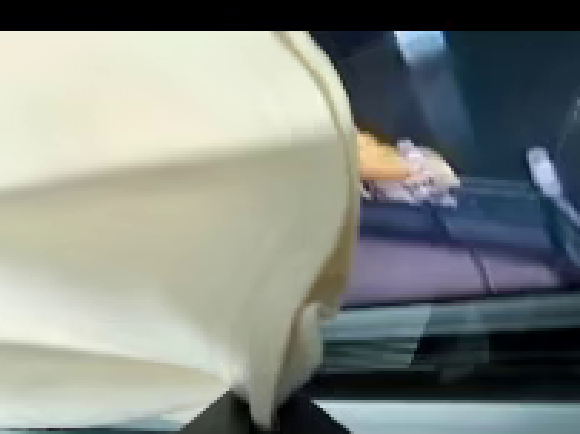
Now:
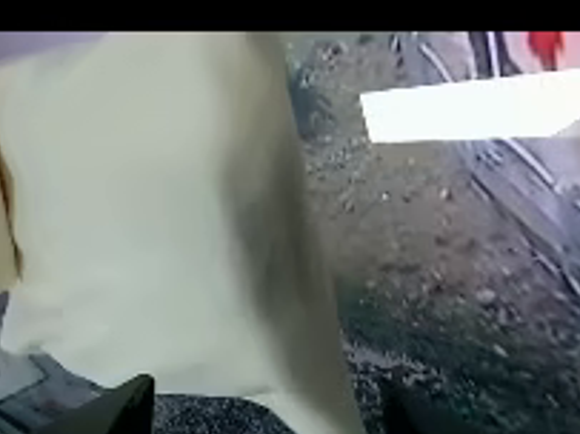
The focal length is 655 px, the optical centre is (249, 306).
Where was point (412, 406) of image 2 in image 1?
on the gripper
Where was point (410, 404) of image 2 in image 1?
on the gripper
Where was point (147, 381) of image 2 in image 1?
on the gripper
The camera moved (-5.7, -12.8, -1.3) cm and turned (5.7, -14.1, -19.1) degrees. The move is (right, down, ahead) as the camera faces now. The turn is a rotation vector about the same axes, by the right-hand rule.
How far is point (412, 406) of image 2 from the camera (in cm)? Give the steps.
Match in image 1: it moves with the camera, so can't triangulate
Depth ≈ 14.4 cm
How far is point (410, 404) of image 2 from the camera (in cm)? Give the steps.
Match in image 1: it moves with the camera, so can't triangulate
Depth ≈ 14.7 cm
